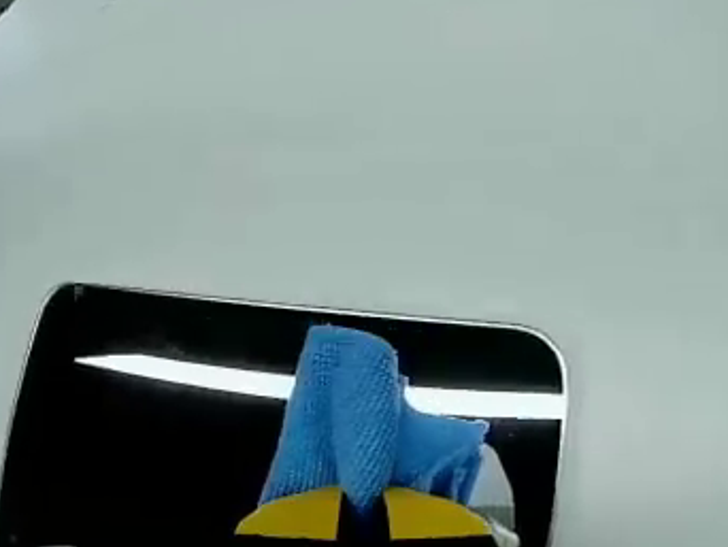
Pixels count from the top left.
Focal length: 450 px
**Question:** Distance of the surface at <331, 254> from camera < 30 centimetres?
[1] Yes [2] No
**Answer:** [1] Yes

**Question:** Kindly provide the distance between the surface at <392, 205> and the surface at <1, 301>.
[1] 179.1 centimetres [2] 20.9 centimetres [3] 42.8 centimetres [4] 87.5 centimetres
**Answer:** [2] 20.9 centimetres

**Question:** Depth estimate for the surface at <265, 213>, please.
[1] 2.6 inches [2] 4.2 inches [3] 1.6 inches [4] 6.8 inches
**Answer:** [4] 6.8 inches

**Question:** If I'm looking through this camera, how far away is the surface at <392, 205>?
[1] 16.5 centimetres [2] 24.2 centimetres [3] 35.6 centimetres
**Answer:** [1] 16.5 centimetres

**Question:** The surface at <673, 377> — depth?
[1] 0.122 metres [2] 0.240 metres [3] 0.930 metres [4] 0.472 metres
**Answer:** [1] 0.122 metres

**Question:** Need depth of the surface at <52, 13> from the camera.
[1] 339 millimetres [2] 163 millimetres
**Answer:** [1] 339 millimetres

